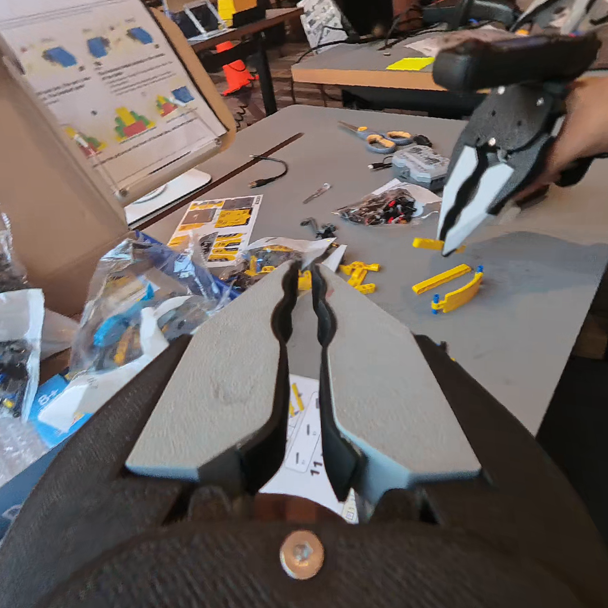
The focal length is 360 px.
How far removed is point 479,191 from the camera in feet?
1.10

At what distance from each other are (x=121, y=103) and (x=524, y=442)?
64.7 centimetres

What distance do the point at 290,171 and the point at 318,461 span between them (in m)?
0.53

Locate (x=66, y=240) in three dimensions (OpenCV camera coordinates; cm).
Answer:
(-28.2, -7.6, 43.4)

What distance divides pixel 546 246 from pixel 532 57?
225mm

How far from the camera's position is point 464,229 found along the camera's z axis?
1.149 feet

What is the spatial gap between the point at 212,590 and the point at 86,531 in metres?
0.02

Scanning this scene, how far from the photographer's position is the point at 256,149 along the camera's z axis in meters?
0.76

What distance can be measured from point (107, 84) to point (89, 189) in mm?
195

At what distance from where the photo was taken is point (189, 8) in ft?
5.80

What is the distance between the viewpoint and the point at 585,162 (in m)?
0.35

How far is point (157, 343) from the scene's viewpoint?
0.802ft

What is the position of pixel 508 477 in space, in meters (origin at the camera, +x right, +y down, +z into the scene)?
(0.035, 0.030, 0.063)

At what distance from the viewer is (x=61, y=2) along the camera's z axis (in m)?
0.51

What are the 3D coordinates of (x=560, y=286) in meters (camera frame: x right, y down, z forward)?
(0.263, -0.018, 0.370)

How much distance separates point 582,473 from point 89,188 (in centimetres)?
61.3

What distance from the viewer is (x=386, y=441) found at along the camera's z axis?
6.9cm

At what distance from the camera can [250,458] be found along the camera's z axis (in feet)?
0.22
